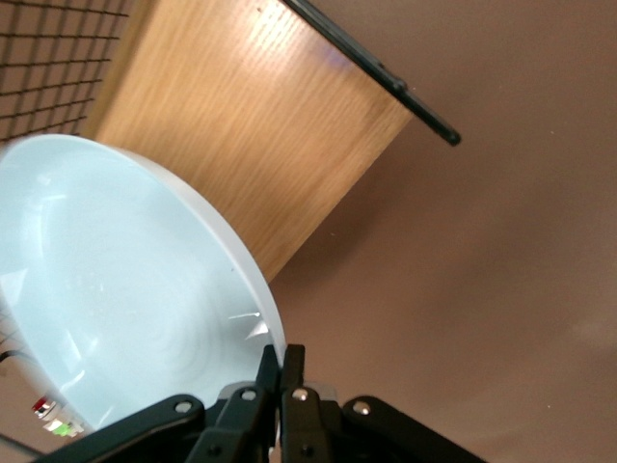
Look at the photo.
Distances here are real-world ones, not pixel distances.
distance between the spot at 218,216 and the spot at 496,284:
38.4 centimetres
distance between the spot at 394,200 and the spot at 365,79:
21.5 centimetres
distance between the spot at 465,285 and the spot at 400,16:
29.2 centimetres
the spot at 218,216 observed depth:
14.9 centimetres
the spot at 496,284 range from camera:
43.0 centimetres
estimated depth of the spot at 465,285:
43.5 centimetres
